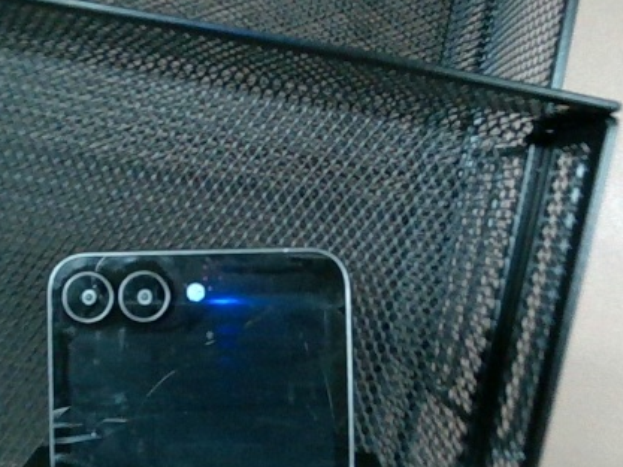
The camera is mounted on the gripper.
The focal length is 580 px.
Prompt: I need to know: is the small squarish black phone @ (199, 418) over 99 millimetres from the camera?
Response: yes

Prompt: whats closer to the camera the surface at (593, 184) or the surface at (462, 452)
Response: the surface at (593, 184)

Prompt: How much is the distance from the small squarish black phone @ (199, 418) to the surface at (151, 133) (mm)? Write numbers in words.
Response: one hundred seventy-two millimetres

Prompt: How far away does the surface at (308, 182) sit from the point where this was shot (mm)? Write numbers in words.
Response: two hundred seventy-eight millimetres

